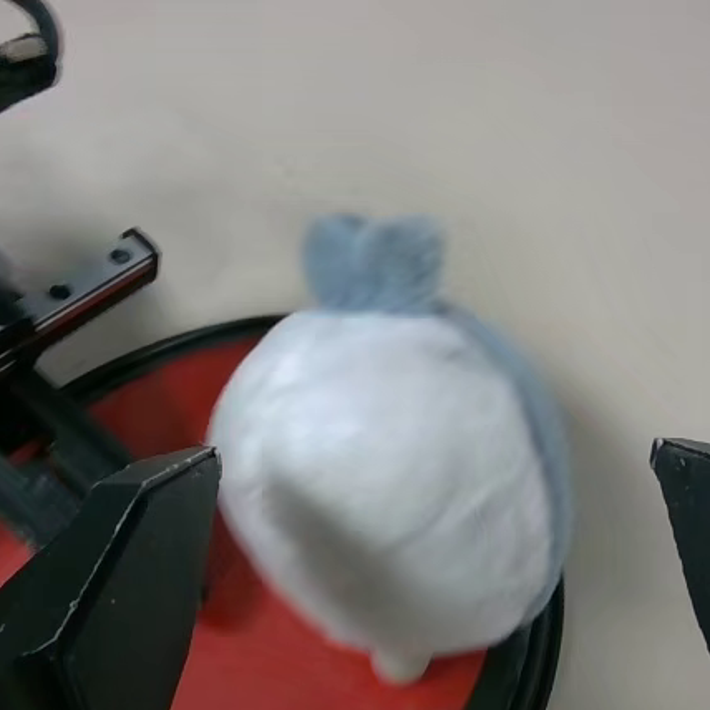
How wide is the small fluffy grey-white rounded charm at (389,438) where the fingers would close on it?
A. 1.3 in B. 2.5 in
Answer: B
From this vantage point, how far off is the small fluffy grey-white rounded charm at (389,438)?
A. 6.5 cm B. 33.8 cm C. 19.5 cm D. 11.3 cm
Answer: D
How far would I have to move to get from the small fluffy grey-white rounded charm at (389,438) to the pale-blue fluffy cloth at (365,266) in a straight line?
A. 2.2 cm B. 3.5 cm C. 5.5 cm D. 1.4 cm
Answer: B
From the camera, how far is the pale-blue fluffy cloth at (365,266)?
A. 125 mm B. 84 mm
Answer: A
